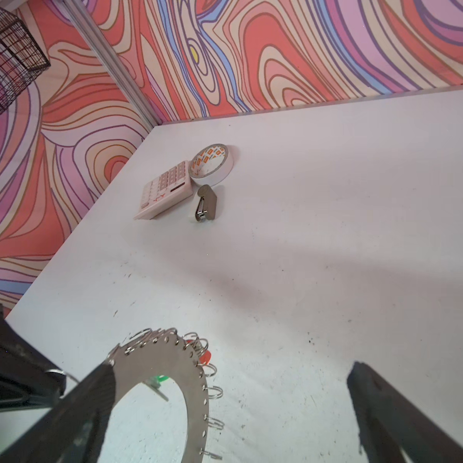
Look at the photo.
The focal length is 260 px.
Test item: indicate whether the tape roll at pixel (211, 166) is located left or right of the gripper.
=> left
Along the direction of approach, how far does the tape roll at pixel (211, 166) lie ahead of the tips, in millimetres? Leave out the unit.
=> 444
